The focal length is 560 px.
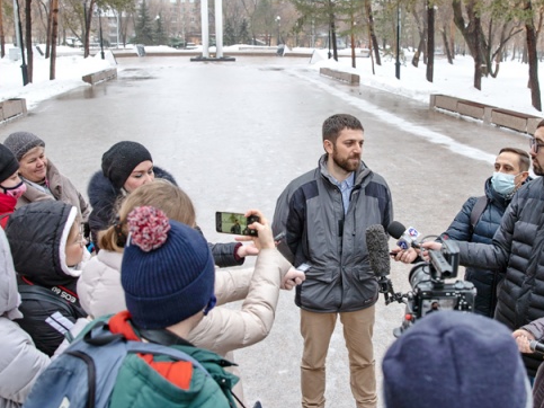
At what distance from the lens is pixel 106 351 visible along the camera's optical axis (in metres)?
1.41

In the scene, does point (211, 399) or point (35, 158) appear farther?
point (35, 158)

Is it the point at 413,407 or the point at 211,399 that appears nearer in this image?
the point at 413,407

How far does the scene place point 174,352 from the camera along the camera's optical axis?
4.67ft

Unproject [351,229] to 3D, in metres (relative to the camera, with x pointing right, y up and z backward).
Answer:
(0.48, -0.15, -3.31)

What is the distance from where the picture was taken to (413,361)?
1.12 meters

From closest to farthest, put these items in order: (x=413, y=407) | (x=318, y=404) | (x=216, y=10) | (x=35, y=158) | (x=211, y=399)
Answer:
(x=413, y=407), (x=211, y=399), (x=318, y=404), (x=35, y=158), (x=216, y=10)

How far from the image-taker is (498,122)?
14780 mm

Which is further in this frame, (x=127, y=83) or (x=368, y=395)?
(x=127, y=83)

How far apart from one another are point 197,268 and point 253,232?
86 cm

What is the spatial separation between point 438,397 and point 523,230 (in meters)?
2.12

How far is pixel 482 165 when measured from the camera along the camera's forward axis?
10.4 meters

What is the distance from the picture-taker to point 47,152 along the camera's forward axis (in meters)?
11.6

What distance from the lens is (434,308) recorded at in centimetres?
196

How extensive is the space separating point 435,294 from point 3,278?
154 centimetres

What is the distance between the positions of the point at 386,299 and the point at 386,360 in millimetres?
1450

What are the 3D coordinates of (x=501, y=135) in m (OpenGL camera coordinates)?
(5.85, 1.74, -13.61)

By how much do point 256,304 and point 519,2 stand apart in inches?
696

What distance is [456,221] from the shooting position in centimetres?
377

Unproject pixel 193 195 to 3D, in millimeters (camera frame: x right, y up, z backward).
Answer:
(-1167, 129, -8549)

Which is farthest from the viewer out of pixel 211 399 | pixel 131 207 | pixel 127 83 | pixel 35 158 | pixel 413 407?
pixel 127 83

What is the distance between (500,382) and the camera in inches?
42.7

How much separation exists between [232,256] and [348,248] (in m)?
0.79
